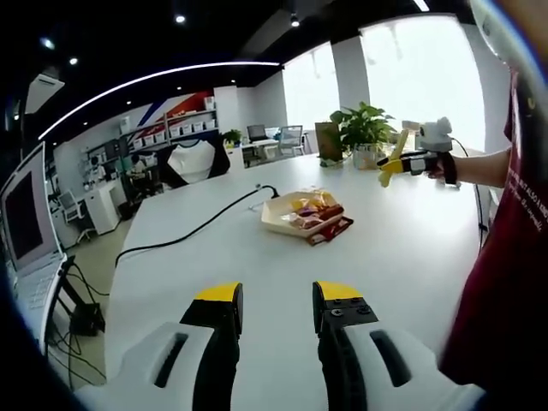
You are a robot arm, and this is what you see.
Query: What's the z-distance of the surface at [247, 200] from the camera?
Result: 61.8 centimeters.
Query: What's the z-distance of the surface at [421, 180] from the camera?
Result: 64.0 centimeters.
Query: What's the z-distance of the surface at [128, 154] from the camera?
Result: 267.3 centimeters.
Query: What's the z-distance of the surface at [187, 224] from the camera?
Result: 49.5 centimeters.
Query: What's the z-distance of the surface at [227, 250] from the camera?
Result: 37.0 centimeters.
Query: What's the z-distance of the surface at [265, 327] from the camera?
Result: 20.0 centimeters.
